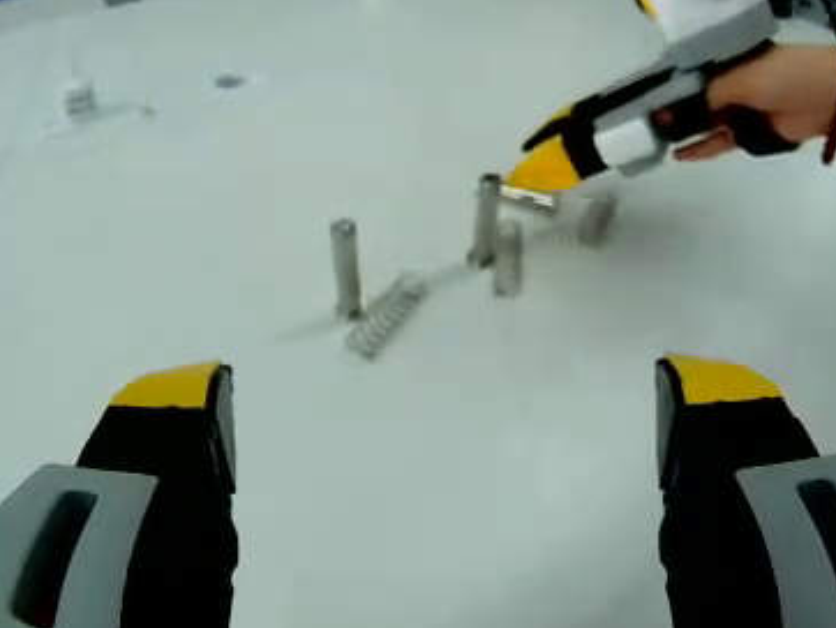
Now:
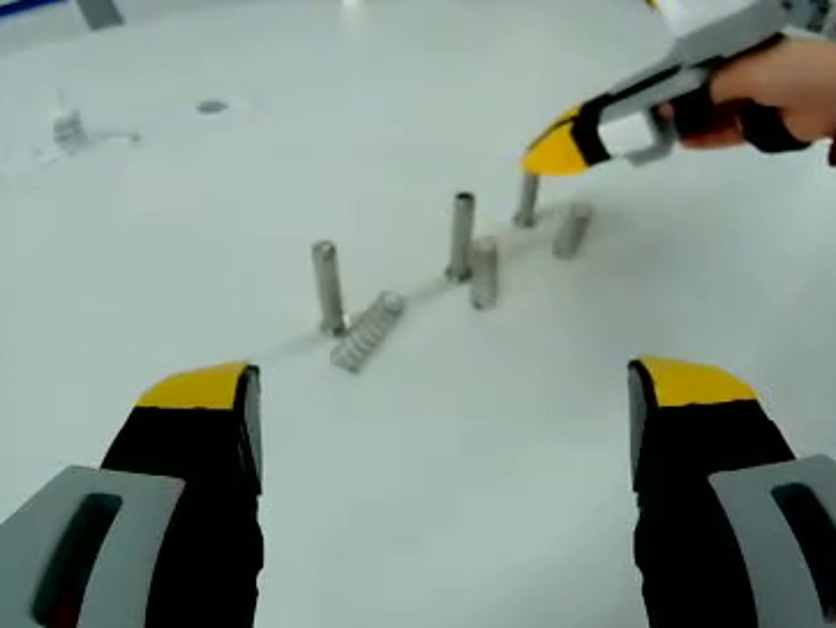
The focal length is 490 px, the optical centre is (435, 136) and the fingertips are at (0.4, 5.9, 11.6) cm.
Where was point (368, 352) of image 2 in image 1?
[385, 337]
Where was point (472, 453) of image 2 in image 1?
[489, 444]
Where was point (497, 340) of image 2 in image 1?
[517, 328]
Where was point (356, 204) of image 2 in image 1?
[376, 183]
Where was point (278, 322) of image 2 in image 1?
[290, 304]
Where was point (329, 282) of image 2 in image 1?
[347, 262]
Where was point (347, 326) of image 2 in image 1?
[364, 310]
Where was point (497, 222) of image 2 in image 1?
[520, 208]
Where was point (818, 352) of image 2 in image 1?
out of view
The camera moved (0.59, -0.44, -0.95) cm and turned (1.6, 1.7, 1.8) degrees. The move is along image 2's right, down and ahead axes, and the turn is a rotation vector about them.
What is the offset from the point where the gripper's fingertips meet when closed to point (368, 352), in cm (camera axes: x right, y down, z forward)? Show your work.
In image 1: (385, 337)
Lens distortion: too large to triangulate
Depth by eye ≈ 23.7 cm
Right of the camera ≈ -3.5 cm
Down from the camera ≈ 11.3 cm
From the fingertips = (right, down, depth) − fingertips = (-3.5, 11.3, 23.7) − (0.4, 5.9, 11.6) = (-3.9, 5.4, 12.1) cm
Is that point where the fingertips would close? no
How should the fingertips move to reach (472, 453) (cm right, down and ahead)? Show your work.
In image 1: (489, 444)
Lens distortion: too large to triangulate
Depth by eye ≈ 18.5 cm
Right of the camera ≈ 1.6 cm
Down from the camera ≈ 14.1 cm
From the fingertips = (right, down, depth) − fingertips = (1.6, 14.1, 18.5) − (0.4, 5.9, 11.6) = (1.2, 8.2, 6.9) cm
Is that point where the fingertips would close? no
